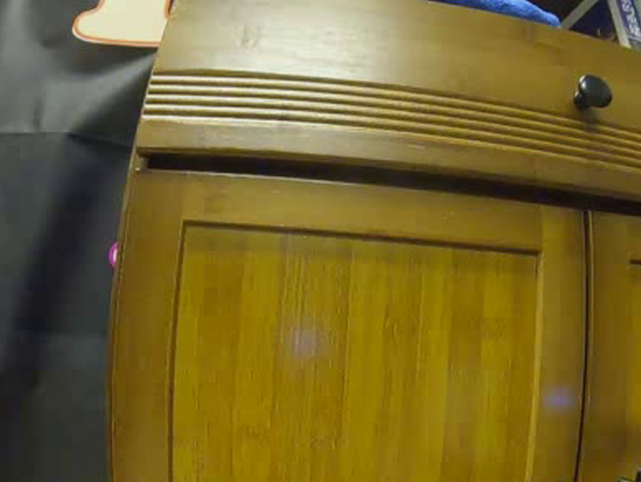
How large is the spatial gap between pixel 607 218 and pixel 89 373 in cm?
60.5

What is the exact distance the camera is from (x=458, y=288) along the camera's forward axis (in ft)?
0.931

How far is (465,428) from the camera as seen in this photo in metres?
0.267

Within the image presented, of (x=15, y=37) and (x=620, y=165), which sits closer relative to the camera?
(x=620, y=165)

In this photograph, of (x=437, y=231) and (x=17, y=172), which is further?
(x=17, y=172)

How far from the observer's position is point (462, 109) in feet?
0.984

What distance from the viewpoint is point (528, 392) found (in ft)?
0.898

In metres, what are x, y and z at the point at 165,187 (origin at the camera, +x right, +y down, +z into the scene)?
(-0.084, -0.034, 0.276)

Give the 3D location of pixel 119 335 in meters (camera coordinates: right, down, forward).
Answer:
(-0.105, 0.053, 0.254)

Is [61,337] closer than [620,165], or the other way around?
[620,165]

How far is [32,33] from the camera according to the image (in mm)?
639

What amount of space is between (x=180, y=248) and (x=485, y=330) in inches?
6.84

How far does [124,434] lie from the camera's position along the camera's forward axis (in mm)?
243

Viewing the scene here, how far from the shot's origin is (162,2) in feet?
2.271

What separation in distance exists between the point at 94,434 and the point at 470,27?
64.8 centimetres

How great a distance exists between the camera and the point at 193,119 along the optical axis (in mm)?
285

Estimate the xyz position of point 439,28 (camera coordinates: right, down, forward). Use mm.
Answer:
(75, -161, 317)

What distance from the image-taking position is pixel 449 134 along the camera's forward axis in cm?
29.5

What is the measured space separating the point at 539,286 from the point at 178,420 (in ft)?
0.718

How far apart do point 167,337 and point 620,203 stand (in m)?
0.292

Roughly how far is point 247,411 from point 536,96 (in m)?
0.276
